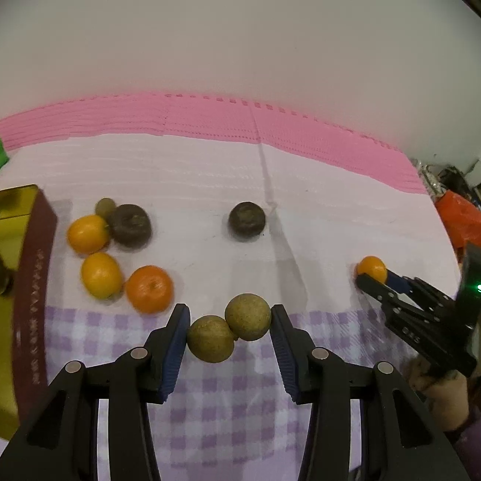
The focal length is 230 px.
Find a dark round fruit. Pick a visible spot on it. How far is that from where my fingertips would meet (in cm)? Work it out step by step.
Where the fingertips would meet: at (228, 310), depth: about 13.1 cm
Dark round fruit: at (246, 218), depth: about 21.9 cm
Ahead = object depth - fingertip depth = 21.9 - 13.1 = 8.8 cm
Right of the fingertips: about 1.8 cm
Down from the fingertips: about -6.7 cm
Straight-line distance = sqrt(ahead^2 + right^2 + down^2) = sqrt(8.8^2 + 1.8^2 + (-6.7)^2) = 11.2 cm
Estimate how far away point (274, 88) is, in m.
0.353
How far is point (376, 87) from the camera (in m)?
0.317
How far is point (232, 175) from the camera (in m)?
0.273
